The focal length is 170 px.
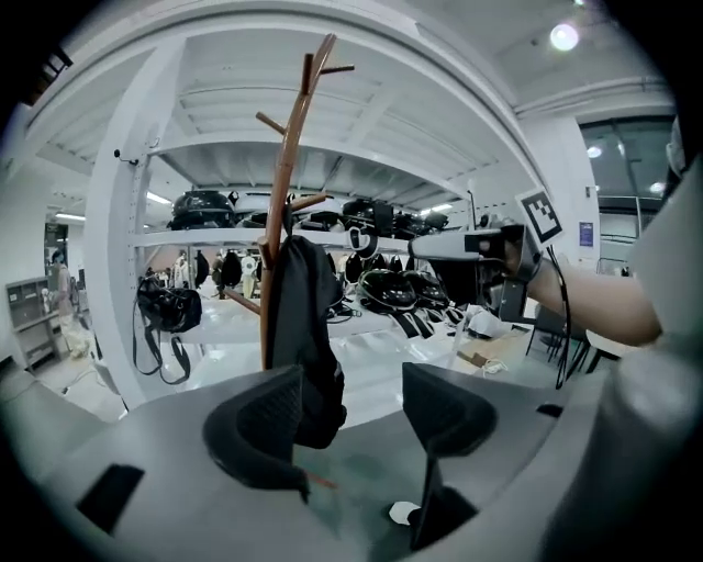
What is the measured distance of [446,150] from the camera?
67.97 inches

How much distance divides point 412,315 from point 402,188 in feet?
2.87

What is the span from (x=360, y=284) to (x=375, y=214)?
0.53 metres

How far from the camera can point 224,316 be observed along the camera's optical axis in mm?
756

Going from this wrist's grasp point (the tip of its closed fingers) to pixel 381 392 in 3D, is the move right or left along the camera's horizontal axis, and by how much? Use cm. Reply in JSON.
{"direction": "right", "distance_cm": 17.5}

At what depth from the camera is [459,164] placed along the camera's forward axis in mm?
1975

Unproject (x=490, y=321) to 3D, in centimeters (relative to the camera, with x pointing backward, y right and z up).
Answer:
(-245.3, 251.6, -71.3)

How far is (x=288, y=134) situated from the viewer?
0.26 meters

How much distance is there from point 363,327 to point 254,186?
3.995 ft

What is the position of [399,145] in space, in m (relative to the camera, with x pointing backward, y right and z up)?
(-1.759, 0.623, 1.778)

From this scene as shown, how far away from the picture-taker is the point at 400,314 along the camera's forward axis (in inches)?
35.74

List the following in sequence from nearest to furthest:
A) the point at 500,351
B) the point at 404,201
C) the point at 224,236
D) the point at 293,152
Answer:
the point at 293,152, the point at 224,236, the point at 404,201, the point at 500,351

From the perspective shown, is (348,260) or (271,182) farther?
(348,260)

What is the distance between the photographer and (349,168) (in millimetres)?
833

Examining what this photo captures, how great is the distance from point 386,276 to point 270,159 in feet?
3.14

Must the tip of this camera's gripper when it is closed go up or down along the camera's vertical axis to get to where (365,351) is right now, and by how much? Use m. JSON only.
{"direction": "down", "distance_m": 0.508}

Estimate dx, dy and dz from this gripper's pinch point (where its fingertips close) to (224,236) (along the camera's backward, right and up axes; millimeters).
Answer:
(-437, -504, 231)

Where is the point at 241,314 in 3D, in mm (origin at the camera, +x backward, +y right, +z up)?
(-807, -604, -180)

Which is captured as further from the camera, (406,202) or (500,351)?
(500,351)

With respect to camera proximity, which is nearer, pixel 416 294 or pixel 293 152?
pixel 293 152

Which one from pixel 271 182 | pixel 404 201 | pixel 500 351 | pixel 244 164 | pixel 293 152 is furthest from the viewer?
pixel 500 351

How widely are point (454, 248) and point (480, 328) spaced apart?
3.39 metres

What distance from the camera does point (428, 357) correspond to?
1.14 meters

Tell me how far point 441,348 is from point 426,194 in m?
1.25

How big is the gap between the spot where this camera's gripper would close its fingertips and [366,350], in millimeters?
1285

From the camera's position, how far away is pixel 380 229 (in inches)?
29.61

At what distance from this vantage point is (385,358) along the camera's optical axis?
3.862 ft
